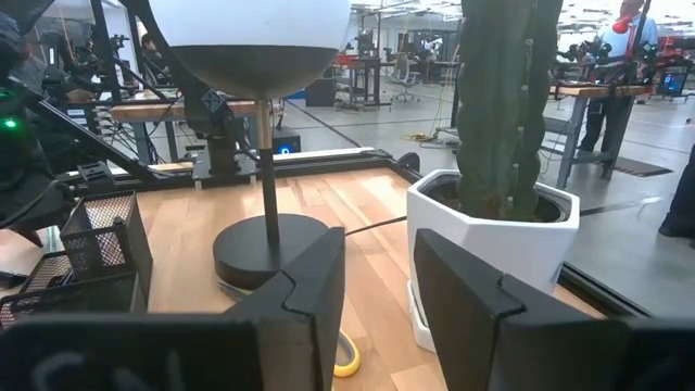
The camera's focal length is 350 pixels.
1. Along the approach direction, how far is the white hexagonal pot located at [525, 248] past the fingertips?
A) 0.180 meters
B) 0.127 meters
B) 0.127 meters
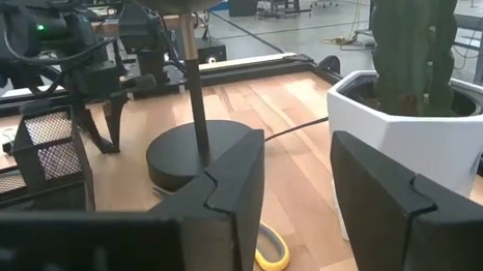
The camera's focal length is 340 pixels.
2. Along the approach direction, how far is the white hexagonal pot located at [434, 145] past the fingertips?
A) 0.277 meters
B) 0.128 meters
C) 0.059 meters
B) 0.128 meters
